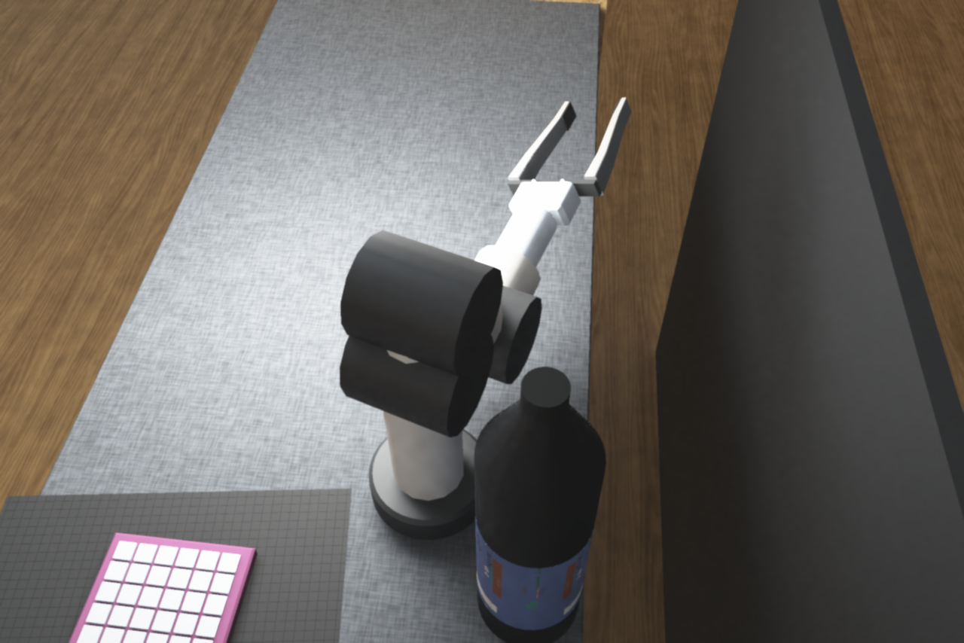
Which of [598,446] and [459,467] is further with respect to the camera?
[459,467]

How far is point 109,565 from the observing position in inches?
30.13

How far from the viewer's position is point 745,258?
1.20 metres

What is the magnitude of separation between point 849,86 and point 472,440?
1.626 ft

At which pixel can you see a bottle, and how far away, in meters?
(535, 510), 0.552 meters

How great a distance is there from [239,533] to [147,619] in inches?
4.16

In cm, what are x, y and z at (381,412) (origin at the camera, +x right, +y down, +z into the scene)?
(-10.2, 9.2, 88.5)

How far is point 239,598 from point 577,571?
30.0 centimetres

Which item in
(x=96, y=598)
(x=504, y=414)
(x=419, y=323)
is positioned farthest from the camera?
(x=96, y=598)

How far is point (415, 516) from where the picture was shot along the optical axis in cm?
77.1

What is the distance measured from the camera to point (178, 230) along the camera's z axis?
105.9 cm

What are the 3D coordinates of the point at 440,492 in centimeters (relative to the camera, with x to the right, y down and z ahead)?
(-3.6, 15.2, 77.5)

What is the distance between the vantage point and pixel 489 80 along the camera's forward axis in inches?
49.42

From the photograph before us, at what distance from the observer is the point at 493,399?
895mm

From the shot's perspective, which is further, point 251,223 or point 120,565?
point 251,223

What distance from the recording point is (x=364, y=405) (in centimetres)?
89.1

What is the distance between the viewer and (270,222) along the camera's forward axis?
3.500 feet

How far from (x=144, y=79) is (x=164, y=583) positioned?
2.42 metres
